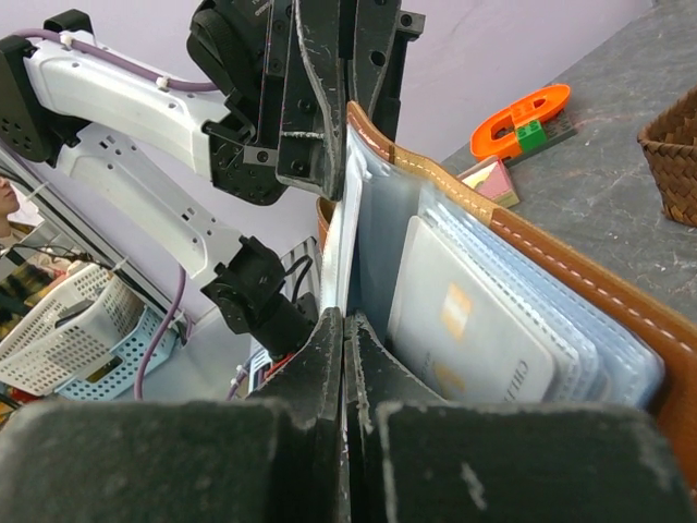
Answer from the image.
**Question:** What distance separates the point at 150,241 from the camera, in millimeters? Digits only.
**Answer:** 824

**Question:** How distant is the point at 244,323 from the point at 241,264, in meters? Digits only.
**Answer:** 0.067

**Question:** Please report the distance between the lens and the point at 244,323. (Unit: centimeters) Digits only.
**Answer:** 53.3

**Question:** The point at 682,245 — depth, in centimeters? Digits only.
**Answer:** 35.8

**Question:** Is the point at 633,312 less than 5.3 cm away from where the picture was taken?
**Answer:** No

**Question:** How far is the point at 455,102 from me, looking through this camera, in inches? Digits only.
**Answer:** 31.6

